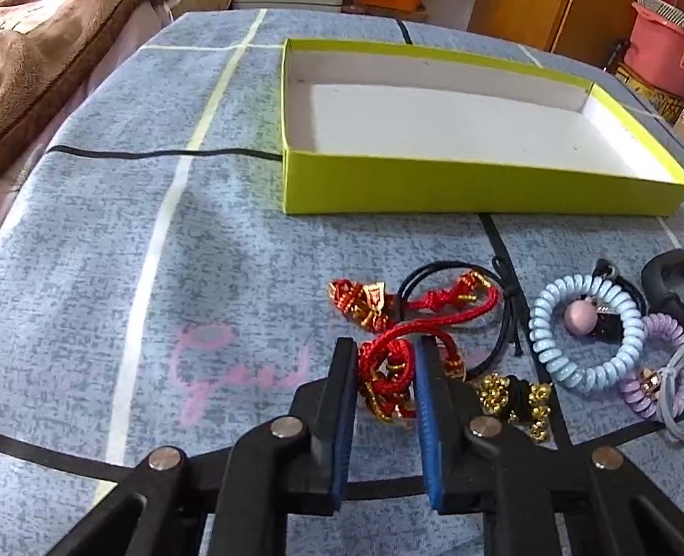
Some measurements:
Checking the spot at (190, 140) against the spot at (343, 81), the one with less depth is the spot at (190, 140).
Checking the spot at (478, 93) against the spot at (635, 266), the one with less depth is the spot at (635, 266).
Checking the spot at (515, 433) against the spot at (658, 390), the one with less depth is the spot at (515, 433).
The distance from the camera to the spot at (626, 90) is 38.7 cm.
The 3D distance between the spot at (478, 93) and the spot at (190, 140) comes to 22.1 cm.
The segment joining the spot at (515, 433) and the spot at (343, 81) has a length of 26.5 cm.
